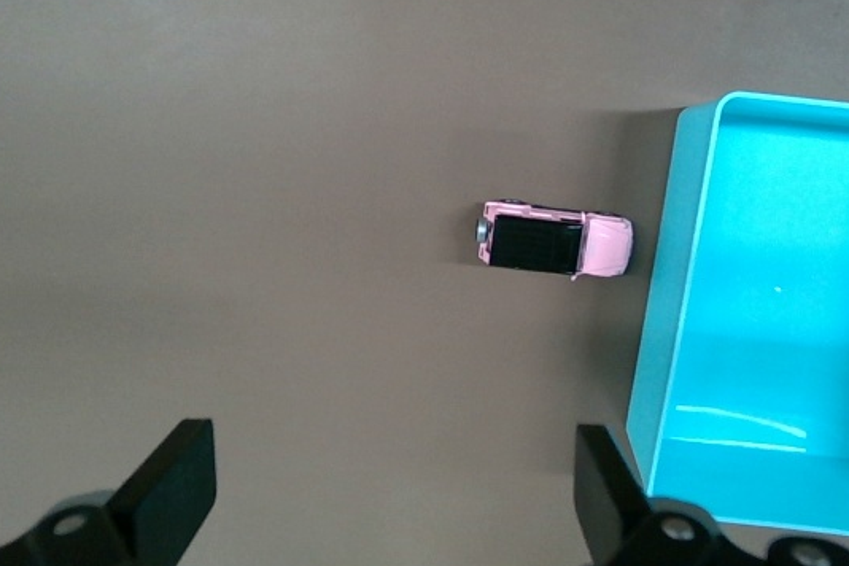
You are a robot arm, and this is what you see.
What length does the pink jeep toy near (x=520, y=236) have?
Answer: 12.8 cm
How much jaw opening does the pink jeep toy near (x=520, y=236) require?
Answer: 5.0 cm
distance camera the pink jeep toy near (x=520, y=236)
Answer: 48.6 cm
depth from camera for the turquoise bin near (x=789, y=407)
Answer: 55.0 cm
